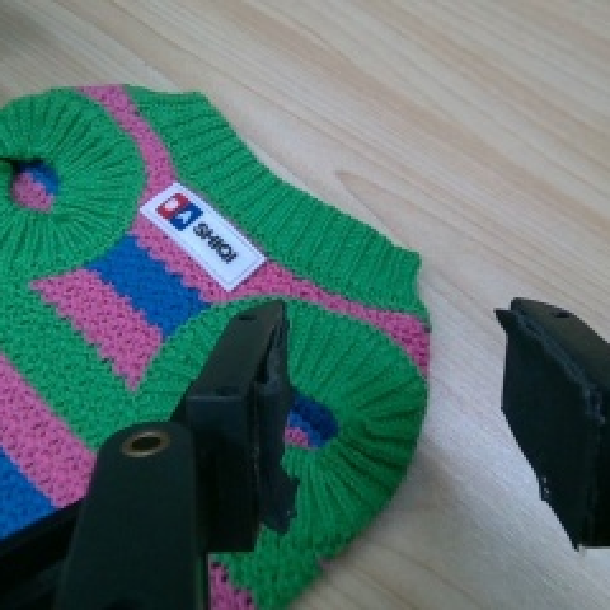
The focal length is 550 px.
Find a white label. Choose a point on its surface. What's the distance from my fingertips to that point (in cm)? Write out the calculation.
Where the fingertips would meet: at (393, 336), depth ≈ 11.2 cm
White label: at (186, 219), depth ≈ 15.5 cm
Ahead = object depth - fingertip depth = 15.5 - 11.2 = 4.3 cm
Right of the fingertips ≈ -5.5 cm
Down from the fingertips ≈ -3.0 cm
Distance = √(ahead² + right² + down²) = √(4.3² + (-5.5)² + (-3.0)²) = 7.6 cm
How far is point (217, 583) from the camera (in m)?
0.107
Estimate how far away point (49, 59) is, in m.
0.195
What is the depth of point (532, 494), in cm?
13.3
